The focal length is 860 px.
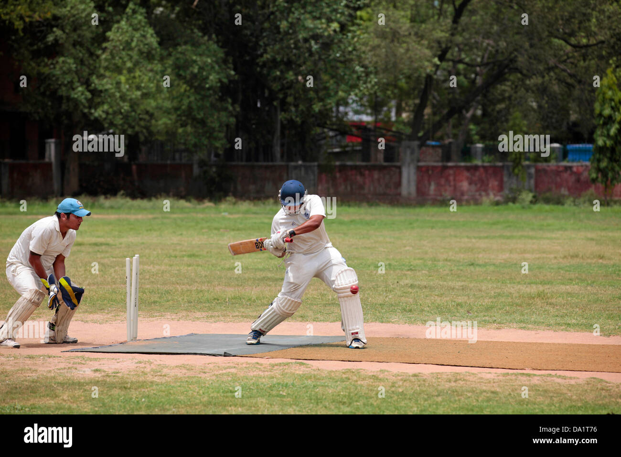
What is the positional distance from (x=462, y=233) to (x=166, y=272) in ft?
43.7

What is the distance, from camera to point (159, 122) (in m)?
43.1

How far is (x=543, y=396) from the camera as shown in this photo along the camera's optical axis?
8.27 metres

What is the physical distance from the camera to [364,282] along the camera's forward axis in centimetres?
1812

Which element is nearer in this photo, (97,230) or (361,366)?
(361,366)

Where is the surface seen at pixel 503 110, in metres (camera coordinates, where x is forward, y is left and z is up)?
(57.12, -12.81, 7.86)

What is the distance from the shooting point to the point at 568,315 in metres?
14.1

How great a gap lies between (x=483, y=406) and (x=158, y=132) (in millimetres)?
42351

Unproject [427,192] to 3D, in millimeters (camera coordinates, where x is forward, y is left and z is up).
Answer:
(45656, -6229, 1915)

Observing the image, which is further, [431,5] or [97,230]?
[431,5]

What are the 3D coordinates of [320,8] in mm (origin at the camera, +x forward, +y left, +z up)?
(42750, -511, 10916)

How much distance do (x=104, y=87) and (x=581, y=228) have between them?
2164 cm

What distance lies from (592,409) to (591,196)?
122 feet

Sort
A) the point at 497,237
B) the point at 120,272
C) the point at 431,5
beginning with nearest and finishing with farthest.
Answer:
the point at 120,272 < the point at 497,237 < the point at 431,5

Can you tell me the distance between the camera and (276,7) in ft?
142

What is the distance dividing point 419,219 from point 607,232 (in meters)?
8.14

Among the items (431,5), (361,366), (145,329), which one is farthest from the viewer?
(431,5)

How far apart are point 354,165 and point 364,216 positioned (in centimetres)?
1008

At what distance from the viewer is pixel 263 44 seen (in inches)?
1734

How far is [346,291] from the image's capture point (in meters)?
10.8

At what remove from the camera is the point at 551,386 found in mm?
8727

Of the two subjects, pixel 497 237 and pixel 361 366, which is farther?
pixel 497 237
